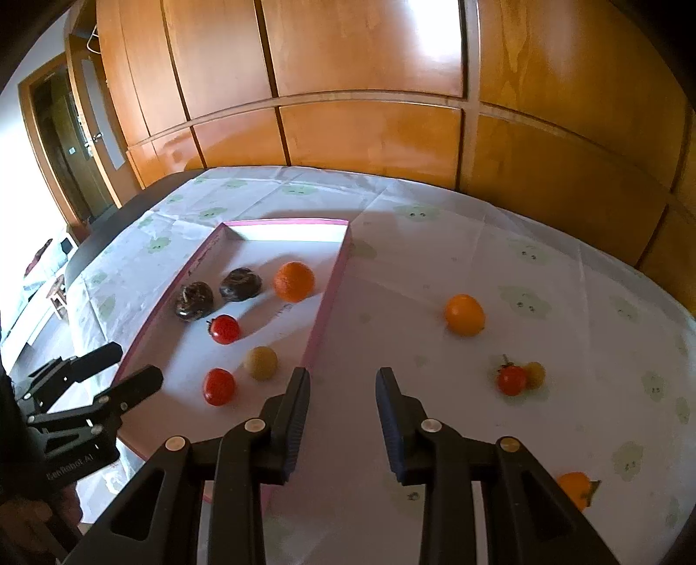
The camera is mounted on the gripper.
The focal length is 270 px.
(1) What is the distance between the camera and the spot at (516, 163), in centimetres? Spell it out.
Solution: thirty centimetres
(2) What's the 3D distance the spot at (516, 163) to the spot at (219, 262), in centimetres? Spell it out.
Solution: forty-five centimetres
(3) Is the distance from the camera to the spot at (211, 348) smaller than the distance from the camera to the spot at (429, 264)? Write 1 for yes and 0 for no.
Solution: 1
(4) Would you say the spot at (126, 224) is behind the spot at (525, 209), depth-wise, from the camera's view? Write 1 for yes and 0 for no.
Solution: 1
(5) Which one is closer to the lens, the spot at (172, 217) or the spot at (219, 262), in this image?
Solution: the spot at (219, 262)
